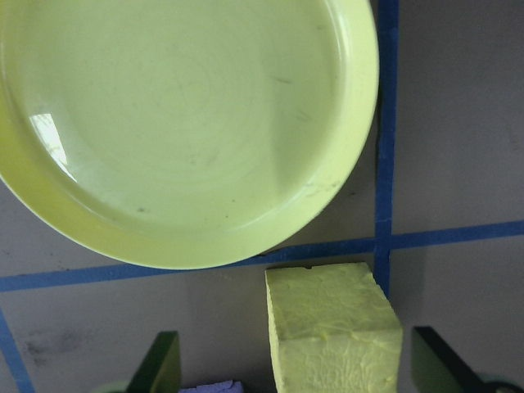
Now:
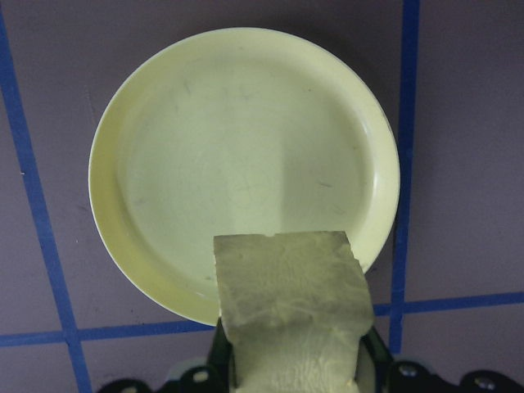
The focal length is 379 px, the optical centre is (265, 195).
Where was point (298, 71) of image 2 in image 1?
out of view
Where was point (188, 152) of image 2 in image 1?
[95, 37]
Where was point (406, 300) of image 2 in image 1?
[394, 232]
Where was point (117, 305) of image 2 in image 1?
[32, 248]
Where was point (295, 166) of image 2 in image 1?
[242, 55]
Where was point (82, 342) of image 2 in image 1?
out of view
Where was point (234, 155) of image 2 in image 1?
[158, 40]
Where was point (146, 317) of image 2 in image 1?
[71, 262]
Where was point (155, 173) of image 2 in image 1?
[53, 68]
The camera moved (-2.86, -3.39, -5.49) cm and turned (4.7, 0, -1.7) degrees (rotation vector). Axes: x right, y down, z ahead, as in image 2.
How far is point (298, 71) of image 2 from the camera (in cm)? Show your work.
Match in image 1: out of view, so can't triangulate
Depth: about 21.9 cm
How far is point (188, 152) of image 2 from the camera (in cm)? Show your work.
Match in image 1: (95, 37)
Lens distortion: small
With the camera's turn undone = (95, 37) rotated by (-4.7, 0, 1.7) degrees = (104, 68)
Shift in x = 104 - 188 = -84 px
Pixels from centre = 104 - 265 = -161 px
Depth = (focal length * move right - pixels from centre * move ahead) / shift = (379 * (-2.86) - (-161) * (-5.49)) / (-84) = (-1083.94 - 883.89) / (-84) = -1967.83 / (-84) = 23.4 cm
